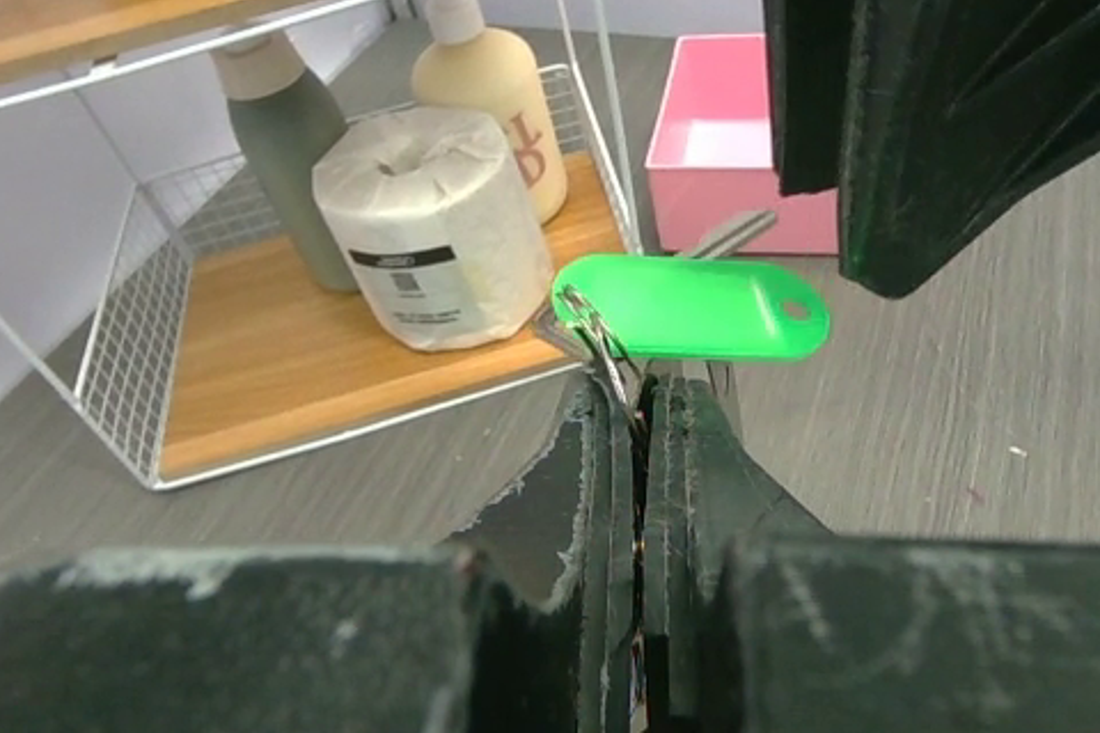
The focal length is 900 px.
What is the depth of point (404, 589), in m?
0.033
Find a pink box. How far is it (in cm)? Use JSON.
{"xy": [693, 170], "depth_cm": 52.6}
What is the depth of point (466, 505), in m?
0.469
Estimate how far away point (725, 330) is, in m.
0.146
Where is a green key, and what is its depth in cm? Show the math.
Location: (677, 308)
Opposite edges: (552, 301), (829, 316)
Apparent size = sqrt((829 - 552)^2 + (316 - 301)^2) = 277 px
Real size ≈ 4.7 cm
Distance = focal length * real size / apparent size = 900 * 4.7 / 277 = 15.3 cm
